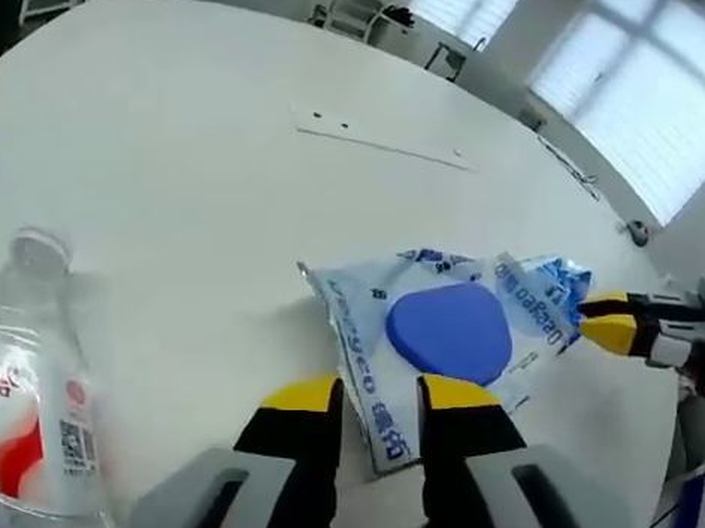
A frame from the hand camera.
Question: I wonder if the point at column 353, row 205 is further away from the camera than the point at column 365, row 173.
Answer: Nope

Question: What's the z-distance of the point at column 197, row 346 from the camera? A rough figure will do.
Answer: 130 mm

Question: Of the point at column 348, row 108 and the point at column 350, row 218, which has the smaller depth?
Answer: The point at column 350, row 218

